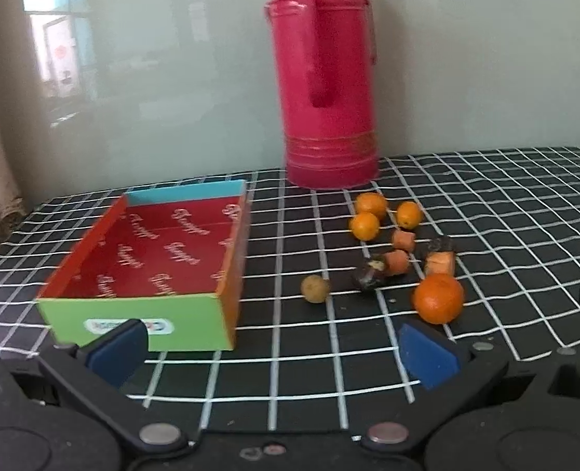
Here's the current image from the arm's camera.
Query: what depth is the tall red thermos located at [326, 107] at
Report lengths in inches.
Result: It's roughly 20.0 in from the lens.
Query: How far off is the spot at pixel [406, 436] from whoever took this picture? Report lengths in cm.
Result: 5.9 cm from the camera.
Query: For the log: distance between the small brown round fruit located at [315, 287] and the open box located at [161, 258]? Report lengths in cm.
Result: About 19.8 cm apart.
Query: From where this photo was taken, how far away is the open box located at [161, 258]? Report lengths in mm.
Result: About 427 mm from the camera.
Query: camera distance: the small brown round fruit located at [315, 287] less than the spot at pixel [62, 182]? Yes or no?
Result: yes
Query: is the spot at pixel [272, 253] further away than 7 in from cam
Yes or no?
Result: yes
